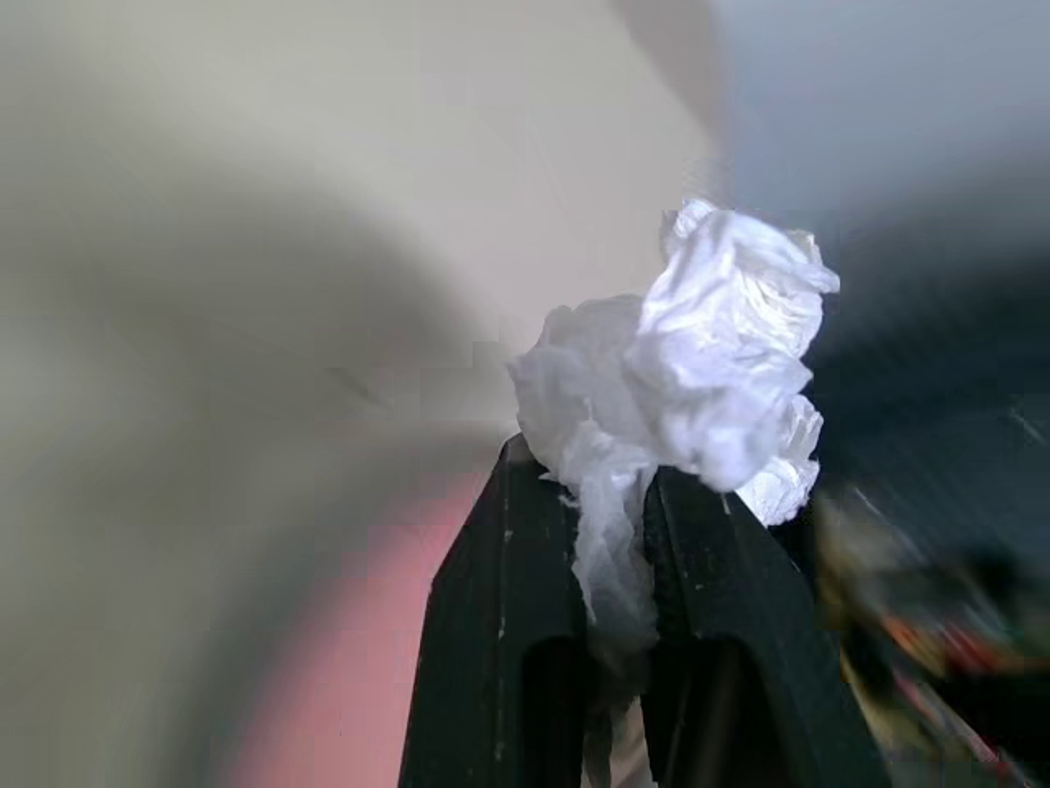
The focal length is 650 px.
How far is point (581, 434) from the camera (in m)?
0.08
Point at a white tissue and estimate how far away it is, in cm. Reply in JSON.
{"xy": [683, 376], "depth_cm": 7.7}
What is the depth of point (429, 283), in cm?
23.1
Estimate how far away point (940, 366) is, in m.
0.86
